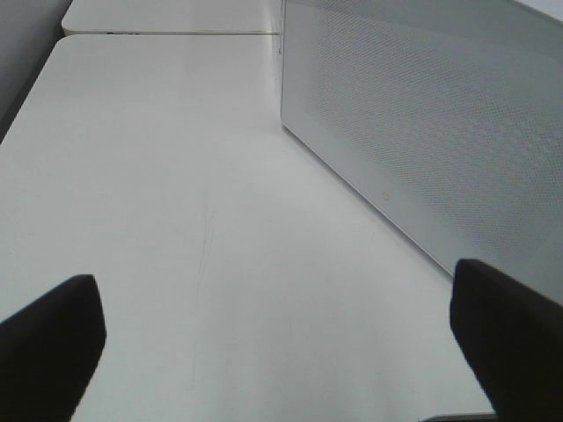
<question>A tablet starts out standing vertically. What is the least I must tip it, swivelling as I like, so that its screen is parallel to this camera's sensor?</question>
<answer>Around 51°.</answer>
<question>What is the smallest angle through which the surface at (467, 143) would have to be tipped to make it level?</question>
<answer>Around 88°.</answer>
